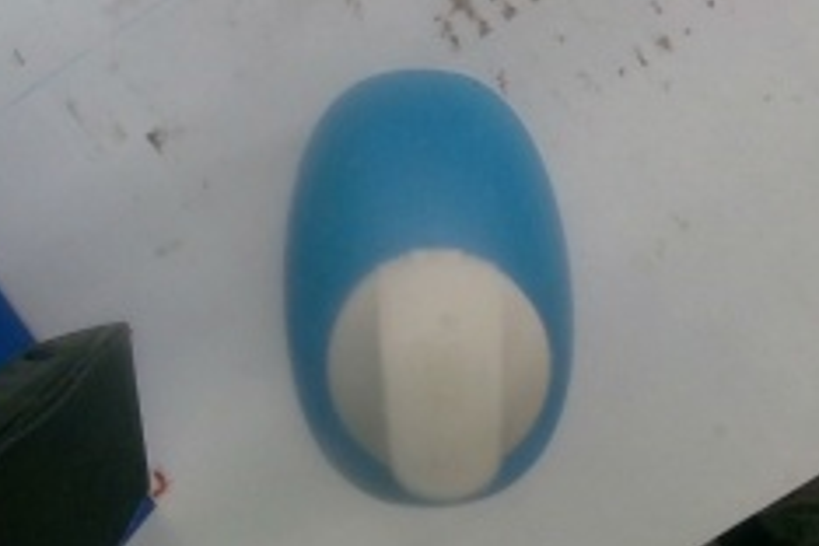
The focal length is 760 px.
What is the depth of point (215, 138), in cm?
28.6
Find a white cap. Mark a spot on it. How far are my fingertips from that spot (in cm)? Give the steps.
Where the fingertips would meet: pixel (478, 352), depth ≈ 11.4 cm
White cap: pixel (442, 355), depth ≈ 10.3 cm
Forward = object depth - fingertip depth = 10.3 - 11.4 = -1.1 cm
Right of the fingertips ≈ -0.6 cm
Down from the fingertips ≈ 0.0 cm
Distance = √(forward² + right² + down²) = √((-1.1)² + (-0.6)² + 0.0²) = 1.3 cm
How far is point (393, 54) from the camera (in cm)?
28.4
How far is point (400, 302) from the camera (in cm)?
10.5
